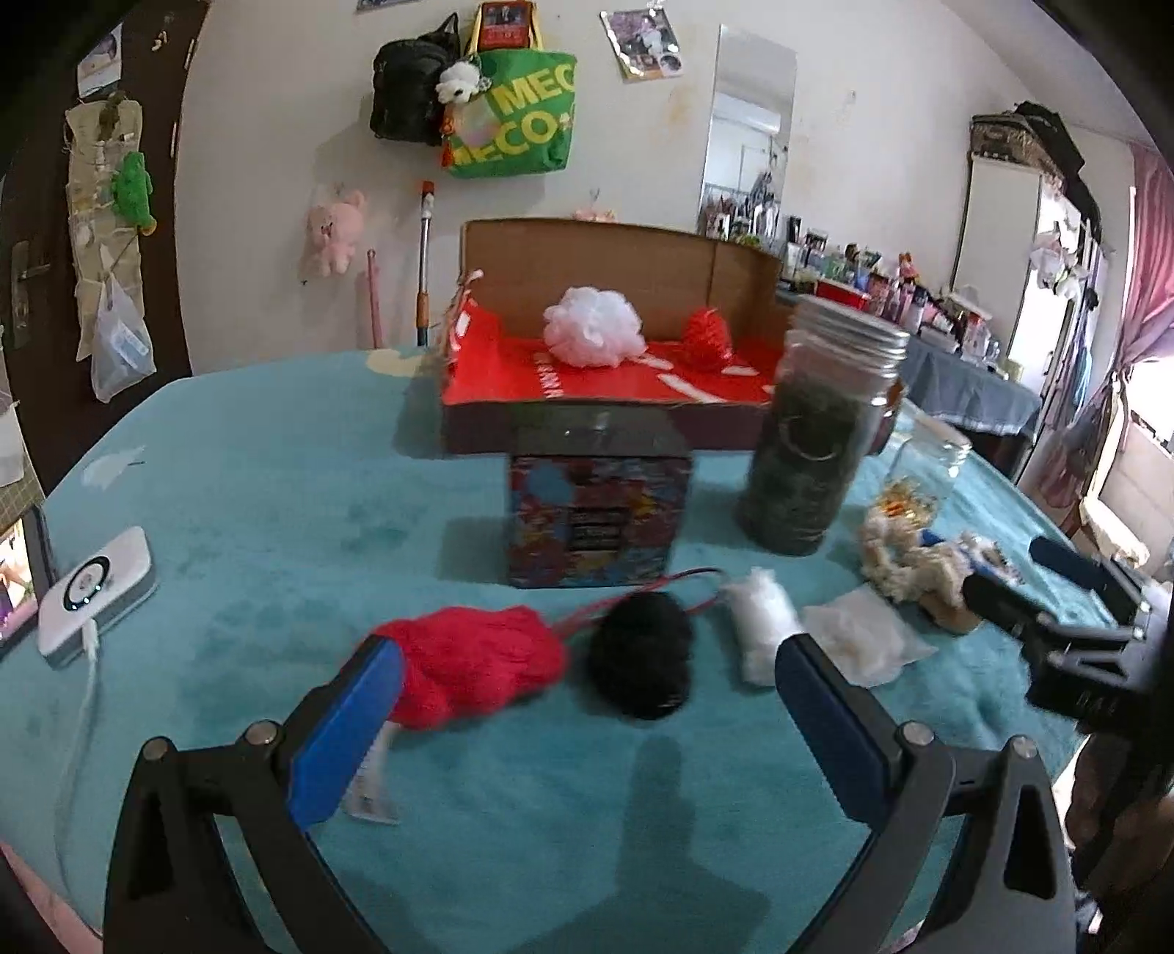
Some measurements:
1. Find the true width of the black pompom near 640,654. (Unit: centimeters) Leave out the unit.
4
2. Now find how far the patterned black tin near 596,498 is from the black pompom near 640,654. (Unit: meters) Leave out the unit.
0.06
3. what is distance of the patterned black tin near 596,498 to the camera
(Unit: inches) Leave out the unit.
7
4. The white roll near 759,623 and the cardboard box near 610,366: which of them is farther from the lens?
cardboard box
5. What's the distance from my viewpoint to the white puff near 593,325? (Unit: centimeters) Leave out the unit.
37
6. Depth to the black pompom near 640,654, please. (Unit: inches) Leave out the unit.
6
